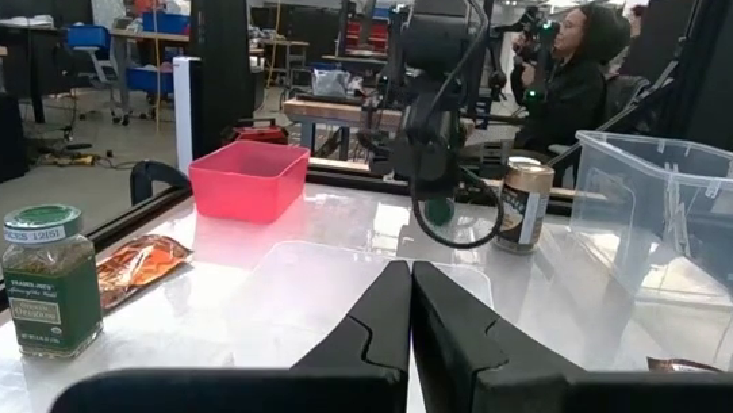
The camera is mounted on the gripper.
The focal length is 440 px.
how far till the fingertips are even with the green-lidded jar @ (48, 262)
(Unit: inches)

6.7 in

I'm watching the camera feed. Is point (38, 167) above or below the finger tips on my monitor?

above

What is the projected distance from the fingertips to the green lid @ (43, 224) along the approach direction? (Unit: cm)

17.2 cm

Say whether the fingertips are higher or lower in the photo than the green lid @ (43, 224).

lower

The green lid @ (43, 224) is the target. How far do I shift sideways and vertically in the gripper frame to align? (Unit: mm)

left: 232 mm; down: 55 mm

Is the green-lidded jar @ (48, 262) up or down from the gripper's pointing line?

down

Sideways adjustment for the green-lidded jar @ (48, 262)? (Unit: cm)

left: 23.4 cm

